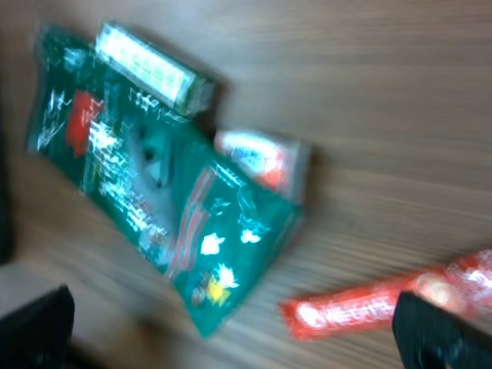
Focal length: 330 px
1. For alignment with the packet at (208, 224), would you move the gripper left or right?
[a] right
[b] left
[b]
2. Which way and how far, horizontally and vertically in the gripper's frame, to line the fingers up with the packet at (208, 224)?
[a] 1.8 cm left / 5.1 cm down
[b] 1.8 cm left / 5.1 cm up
[a]
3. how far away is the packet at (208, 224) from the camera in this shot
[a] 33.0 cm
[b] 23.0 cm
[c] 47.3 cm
[b]
